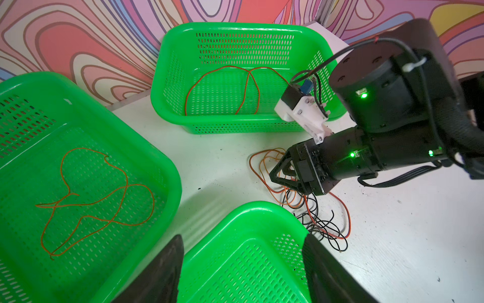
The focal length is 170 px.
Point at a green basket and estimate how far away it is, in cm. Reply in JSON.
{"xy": [200, 47], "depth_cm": 42.6}
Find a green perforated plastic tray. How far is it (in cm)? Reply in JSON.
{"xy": [244, 264], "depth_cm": 27.5}
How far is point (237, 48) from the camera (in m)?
0.44
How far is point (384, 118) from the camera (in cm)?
14.9
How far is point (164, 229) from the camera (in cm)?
21.0
